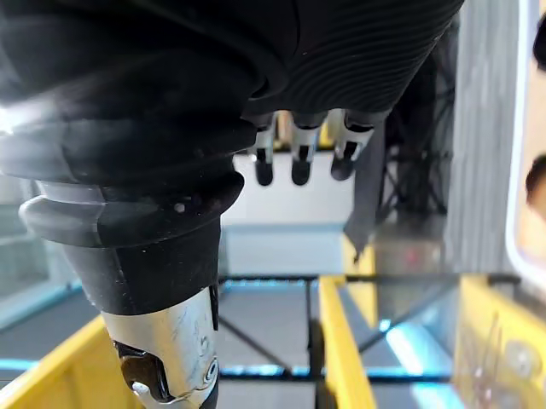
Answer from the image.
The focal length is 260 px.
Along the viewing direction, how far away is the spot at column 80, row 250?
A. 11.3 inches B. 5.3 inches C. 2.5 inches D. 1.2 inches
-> C. 2.5 inches
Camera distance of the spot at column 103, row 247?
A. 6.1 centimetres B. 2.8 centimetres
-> A. 6.1 centimetres
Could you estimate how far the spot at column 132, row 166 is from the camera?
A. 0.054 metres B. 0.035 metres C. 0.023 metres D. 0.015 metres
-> A. 0.054 metres
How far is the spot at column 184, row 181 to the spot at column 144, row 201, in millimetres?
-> 11 millimetres
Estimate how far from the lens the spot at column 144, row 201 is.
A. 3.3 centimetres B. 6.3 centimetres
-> B. 6.3 centimetres
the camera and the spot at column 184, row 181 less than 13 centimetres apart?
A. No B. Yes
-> B. Yes
